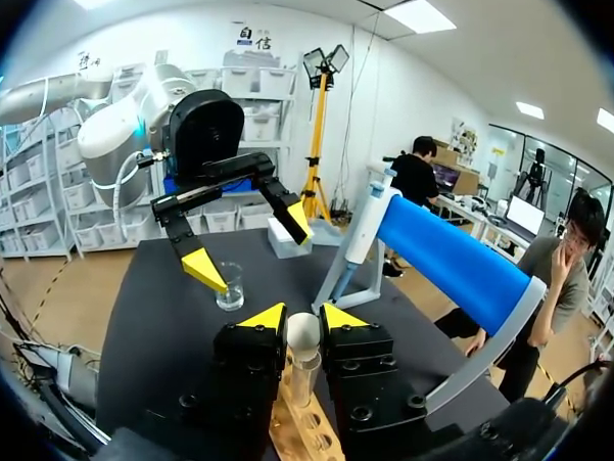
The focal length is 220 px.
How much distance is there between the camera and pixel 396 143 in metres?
2.761

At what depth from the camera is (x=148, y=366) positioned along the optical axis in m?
0.240

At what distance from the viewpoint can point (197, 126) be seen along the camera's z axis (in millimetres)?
145

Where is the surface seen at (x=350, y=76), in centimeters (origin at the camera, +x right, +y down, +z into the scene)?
(53.8, -186.2, 208.7)

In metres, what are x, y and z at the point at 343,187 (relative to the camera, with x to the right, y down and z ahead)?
(0.481, -0.560, 2.757)

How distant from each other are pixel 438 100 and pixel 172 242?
4.096m

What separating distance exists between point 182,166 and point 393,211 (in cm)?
26.7

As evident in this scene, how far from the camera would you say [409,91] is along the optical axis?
2429mm

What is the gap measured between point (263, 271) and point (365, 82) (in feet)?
8.868

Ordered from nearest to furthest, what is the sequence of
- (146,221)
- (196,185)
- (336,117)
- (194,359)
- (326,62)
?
(196,185), (194,359), (326,62), (146,221), (336,117)

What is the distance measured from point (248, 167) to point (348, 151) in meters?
2.584

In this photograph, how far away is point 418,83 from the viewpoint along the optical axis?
2409 mm

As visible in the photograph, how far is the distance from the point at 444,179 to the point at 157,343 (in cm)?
231.6

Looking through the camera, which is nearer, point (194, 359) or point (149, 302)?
point (194, 359)

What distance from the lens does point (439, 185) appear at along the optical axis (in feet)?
5.965

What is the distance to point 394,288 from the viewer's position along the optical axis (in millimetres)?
506

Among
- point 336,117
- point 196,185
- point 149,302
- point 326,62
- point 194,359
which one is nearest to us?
point 196,185

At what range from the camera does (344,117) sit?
2318mm

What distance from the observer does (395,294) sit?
1.590 feet

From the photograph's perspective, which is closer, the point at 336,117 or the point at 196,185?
the point at 196,185

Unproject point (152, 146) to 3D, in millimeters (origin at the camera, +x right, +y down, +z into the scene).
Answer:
(-188, -101, 199)

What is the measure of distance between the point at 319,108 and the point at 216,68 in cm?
95.1

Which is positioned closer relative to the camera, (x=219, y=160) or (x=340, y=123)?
(x=219, y=160)
